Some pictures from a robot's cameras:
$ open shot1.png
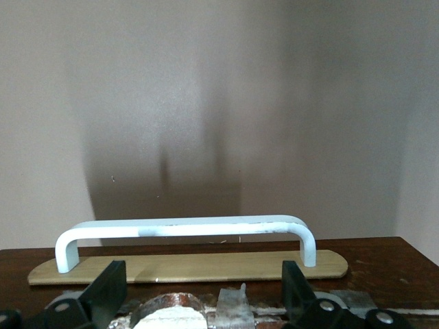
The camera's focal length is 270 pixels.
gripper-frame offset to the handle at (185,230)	1.2 cm left; 2.2 cm up; 0.5 cm forward
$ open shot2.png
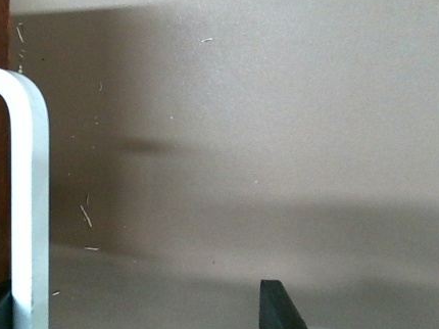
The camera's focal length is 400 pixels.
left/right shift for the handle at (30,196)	3.5 cm left
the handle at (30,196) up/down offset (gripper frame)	4.7 cm up
